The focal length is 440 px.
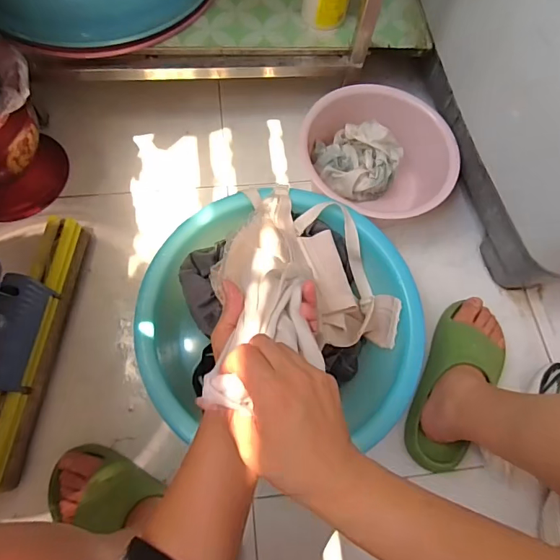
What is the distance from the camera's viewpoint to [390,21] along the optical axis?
758mm

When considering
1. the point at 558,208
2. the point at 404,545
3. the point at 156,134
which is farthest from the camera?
the point at 156,134

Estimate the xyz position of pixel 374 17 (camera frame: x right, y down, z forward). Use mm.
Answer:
(153, -423, 656)

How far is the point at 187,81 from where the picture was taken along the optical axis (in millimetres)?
861

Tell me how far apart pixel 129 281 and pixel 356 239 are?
14.88 inches

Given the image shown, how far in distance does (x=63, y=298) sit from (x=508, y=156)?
2.267 feet

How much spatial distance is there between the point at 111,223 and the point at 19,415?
0.321 metres

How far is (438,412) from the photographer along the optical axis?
64.7 cm

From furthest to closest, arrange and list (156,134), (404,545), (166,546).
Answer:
(156,134), (166,546), (404,545)

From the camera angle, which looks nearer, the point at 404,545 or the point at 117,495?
the point at 404,545

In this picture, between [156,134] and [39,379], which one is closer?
[39,379]

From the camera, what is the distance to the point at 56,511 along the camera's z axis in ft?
2.014

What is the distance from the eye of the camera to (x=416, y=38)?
0.745m

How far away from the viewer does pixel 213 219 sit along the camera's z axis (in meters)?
0.642

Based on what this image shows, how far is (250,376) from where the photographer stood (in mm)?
321

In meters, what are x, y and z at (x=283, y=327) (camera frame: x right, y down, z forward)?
(0.004, 0.042, 0.427)

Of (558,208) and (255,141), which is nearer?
(558,208)

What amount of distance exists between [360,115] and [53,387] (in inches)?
26.94

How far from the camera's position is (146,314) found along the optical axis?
1.935ft

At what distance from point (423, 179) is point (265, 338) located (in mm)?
551

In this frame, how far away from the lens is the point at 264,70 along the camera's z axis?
34.90 inches

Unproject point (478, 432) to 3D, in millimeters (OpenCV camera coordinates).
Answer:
(241, 179, 563)

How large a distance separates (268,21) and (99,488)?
0.770m
